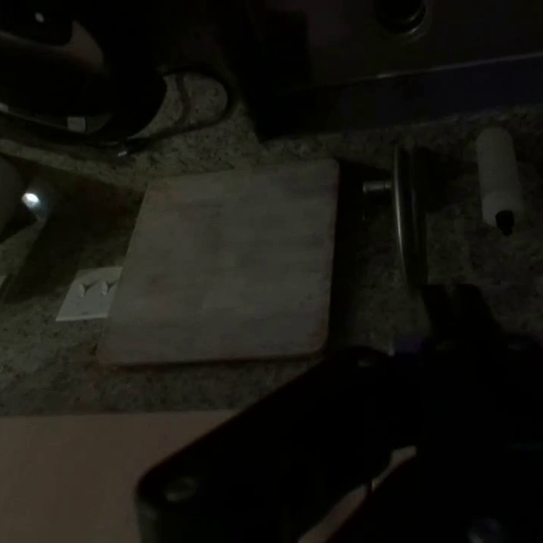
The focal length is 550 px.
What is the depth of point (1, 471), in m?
0.473
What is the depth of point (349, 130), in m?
0.970
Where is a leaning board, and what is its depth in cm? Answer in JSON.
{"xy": [231, 263], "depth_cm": 92.5}
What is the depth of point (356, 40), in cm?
98.9
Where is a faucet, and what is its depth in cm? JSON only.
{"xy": [406, 210], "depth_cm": 66.9}
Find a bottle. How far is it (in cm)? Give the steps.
Pixel: (498, 170)
Opposite edges: (478, 183), (519, 178)
Size in the image = √((519 - 478)² + (183 - 178)²) = 41 px
Actual size ≈ 6.2 cm
Distance from the camera = focal length × actual size / size in the image = 550 × 6.2 / 41 = 83.2 cm
